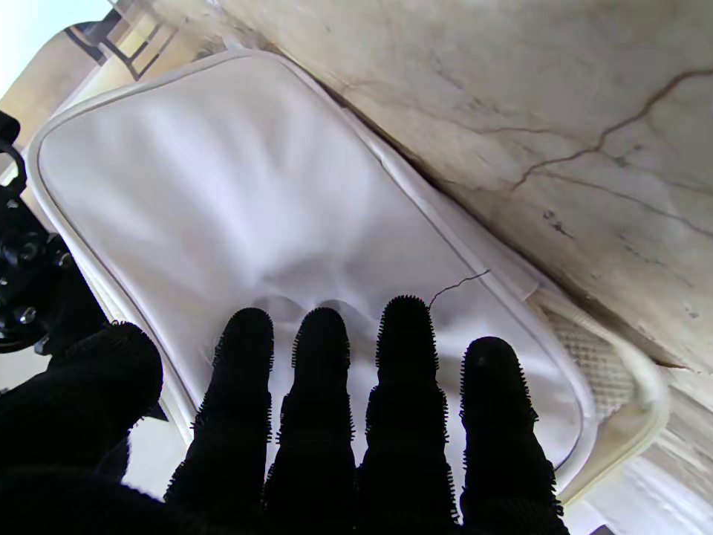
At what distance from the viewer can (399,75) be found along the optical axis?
13.5 centimetres

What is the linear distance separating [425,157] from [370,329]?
79mm

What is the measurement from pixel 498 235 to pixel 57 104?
1.013 m

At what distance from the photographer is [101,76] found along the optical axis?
0.822m

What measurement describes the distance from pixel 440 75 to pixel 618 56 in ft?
0.171

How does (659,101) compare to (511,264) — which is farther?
(511,264)

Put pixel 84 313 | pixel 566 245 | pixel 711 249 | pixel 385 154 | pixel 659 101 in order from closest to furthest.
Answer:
pixel 659 101 → pixel 711 249 → pixel 566 245 → pixel 385 154 → pixel 84 313

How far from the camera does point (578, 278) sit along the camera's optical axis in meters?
0.163

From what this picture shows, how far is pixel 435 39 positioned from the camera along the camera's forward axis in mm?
106

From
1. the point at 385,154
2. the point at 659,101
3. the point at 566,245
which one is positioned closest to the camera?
the point at 659,101

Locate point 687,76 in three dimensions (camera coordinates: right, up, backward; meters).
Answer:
(0.050, 0.029, -0.067)

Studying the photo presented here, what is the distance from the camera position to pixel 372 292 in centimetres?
16.1

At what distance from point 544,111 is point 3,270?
0.230m

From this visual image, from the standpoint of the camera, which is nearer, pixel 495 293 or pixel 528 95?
pixel 528 95

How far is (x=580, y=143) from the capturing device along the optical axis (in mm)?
98

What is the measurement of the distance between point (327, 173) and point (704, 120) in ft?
0.417

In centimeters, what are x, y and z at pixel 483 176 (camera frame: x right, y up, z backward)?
(4.4, 3.2, -15.2)

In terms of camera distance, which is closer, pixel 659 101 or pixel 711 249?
pixel 659 101

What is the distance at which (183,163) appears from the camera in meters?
0.168

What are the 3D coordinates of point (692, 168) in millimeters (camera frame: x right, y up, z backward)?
(61, 18, -81)

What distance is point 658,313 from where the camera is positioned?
13.7cm

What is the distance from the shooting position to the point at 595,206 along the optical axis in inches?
4.54

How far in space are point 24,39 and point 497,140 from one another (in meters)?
1.026
